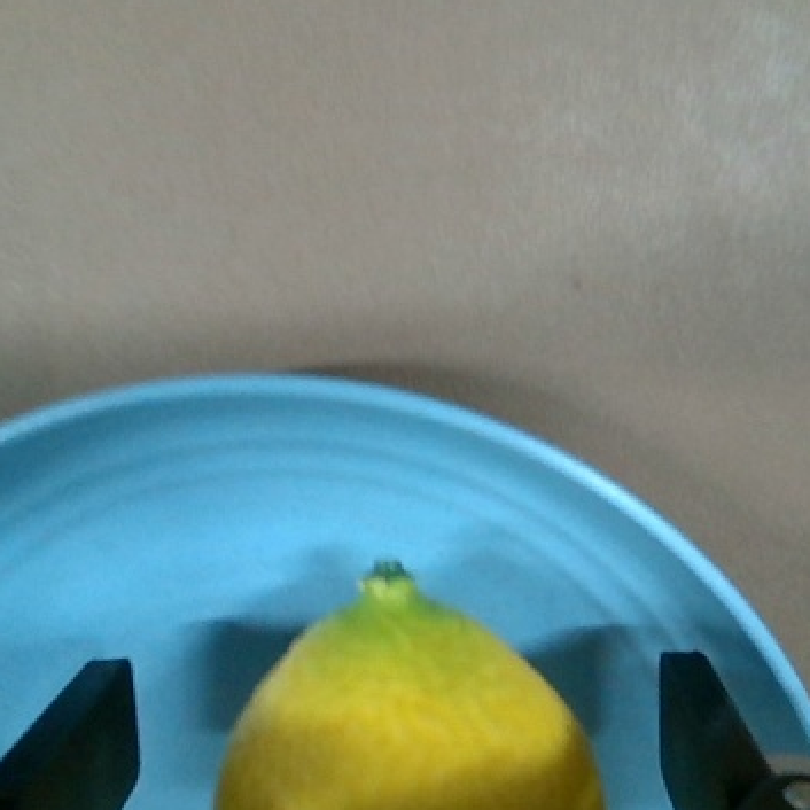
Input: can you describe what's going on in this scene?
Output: a yellow fruit that looks like a lemon, greenish at its stem end, sits on a round blue plate on a plain beige-brown surface. two dark gripper fingers are visible at the bottom, one on either side of the fruit. the fruit and plate are both cut off by the bottom edge of the photo.
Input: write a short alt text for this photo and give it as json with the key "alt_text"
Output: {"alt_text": "a yellow fruit with a green tip on a blue plate, between two dark gripper fingers"}
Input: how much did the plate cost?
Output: i can't tell what the plate cost from a photo.
